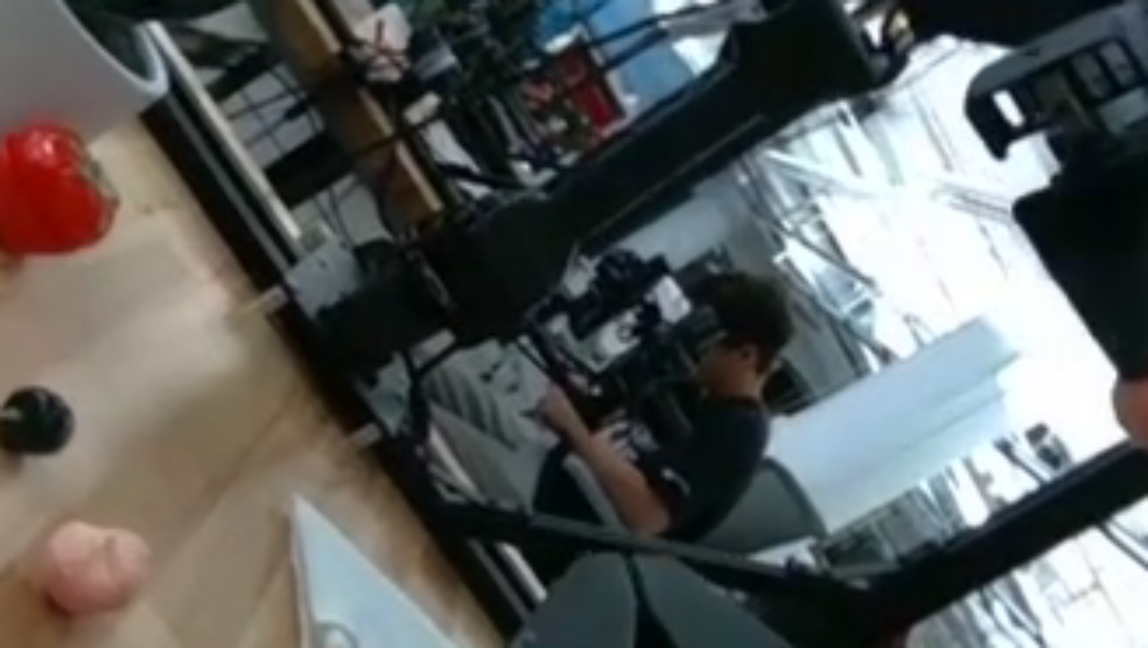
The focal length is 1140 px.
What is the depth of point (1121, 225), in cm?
40.7
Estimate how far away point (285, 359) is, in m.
0.72
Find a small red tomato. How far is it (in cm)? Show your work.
Pixel: (50, 197)
Opposite edges: (47, 124), (47, 253)
Size in pixels = 253 - 124 = 129 px
Physical size ≈ 5.3 cm
Distance from the camera = focal length · physical size / size in pixels = 1140 · 5.3 / 129 = 46.8 cm
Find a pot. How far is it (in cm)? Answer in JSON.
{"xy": [1, 61], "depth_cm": 46.8}
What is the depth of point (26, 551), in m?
0.37
